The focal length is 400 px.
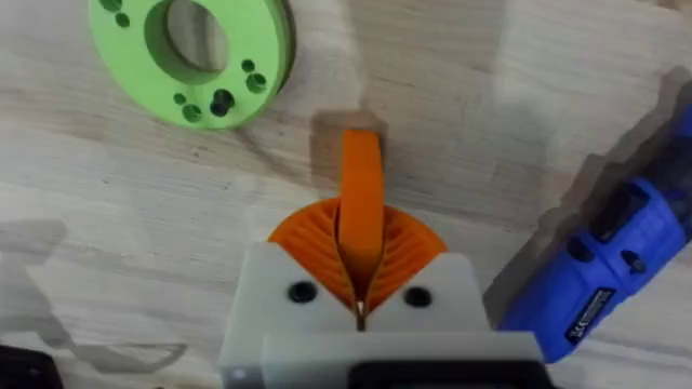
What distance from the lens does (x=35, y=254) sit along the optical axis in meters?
0.290

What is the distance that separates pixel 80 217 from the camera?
26.7 centimetres

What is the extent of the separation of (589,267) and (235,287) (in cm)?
23.5

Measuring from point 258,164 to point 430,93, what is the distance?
0.352ft

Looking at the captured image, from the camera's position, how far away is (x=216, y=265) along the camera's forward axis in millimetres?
285

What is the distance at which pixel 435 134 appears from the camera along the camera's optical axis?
0.719 feet

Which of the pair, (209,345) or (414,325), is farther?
(209,345)

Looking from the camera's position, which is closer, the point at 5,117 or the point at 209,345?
the point at 5,117

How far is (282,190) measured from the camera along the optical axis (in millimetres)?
246

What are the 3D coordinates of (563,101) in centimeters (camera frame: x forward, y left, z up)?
(20.5, -11.1, 4.5)

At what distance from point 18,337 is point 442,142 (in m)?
0.400

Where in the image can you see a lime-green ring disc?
[196, 49]

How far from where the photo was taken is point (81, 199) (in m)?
0.258

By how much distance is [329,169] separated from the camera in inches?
9.25

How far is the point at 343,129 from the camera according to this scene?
0.721 ft

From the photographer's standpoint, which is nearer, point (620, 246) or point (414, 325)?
point (414, 325)

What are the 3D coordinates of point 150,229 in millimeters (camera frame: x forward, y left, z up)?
(270, 136, -28)

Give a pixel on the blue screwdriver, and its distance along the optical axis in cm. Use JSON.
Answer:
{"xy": [606, 271], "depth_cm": 21.7}

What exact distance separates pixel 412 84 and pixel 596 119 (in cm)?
10.0
